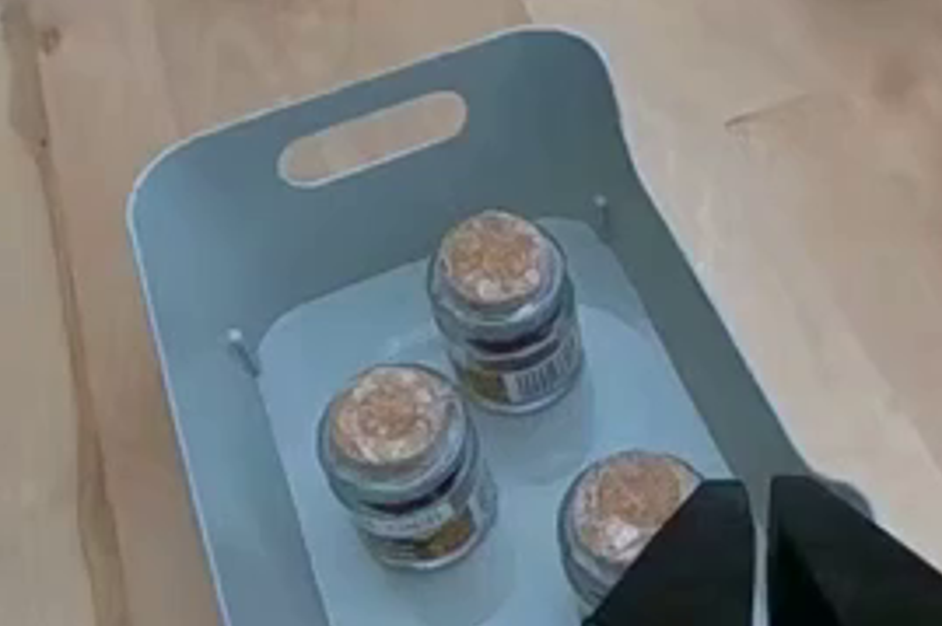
Q1. Can you tell whether the white-lidded jar at x=400, y=445 is broader than 20 millimetres?
(a) Yes
(b) No
A1. a

Q2. Find the distance between the white-lidded jar at x=400, y=445 and the grey bin at x=253, y=246.
(a) 101 millimetres
(b) 41 millimetres
(c) 65 millimetres
(d) 27 millimetres
A2. a

